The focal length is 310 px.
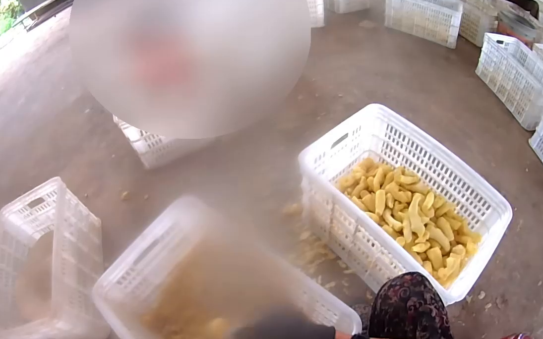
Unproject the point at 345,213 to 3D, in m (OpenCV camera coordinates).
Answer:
(0.181, 0.101, 0.720)

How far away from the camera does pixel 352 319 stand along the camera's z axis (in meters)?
0.513

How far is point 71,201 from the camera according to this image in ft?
2.656

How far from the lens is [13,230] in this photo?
2.721 ft

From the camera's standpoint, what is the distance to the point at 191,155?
1.158 m

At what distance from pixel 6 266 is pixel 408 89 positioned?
1.775m

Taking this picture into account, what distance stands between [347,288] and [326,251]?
0.425 feet

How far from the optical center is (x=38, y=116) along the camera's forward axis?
167.3 cm

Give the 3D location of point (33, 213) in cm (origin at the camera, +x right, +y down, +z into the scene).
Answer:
(-88.9, 12.6, 88.8)

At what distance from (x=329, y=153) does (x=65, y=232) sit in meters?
0.807

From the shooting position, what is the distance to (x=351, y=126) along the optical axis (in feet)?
2.860

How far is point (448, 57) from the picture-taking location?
1.485 metres

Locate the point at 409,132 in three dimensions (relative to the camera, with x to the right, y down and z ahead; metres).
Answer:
(0.399, -0.119, 0.817)

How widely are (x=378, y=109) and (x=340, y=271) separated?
1.597 feet

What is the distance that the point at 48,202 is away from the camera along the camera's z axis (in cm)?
88.0

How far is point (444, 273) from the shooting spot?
66.8 cm
